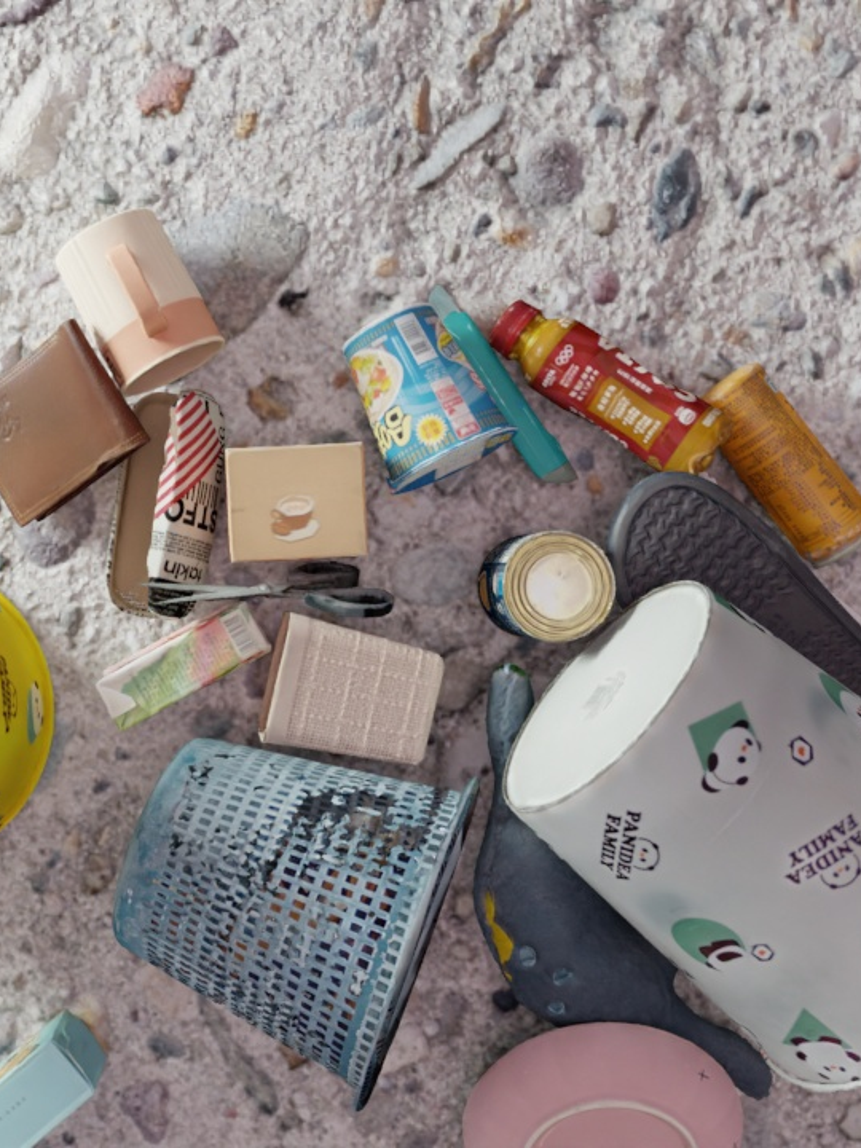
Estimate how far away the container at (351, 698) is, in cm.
102.0
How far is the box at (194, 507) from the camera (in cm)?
103.8
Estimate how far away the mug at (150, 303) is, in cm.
100.5
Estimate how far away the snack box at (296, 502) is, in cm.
101.5
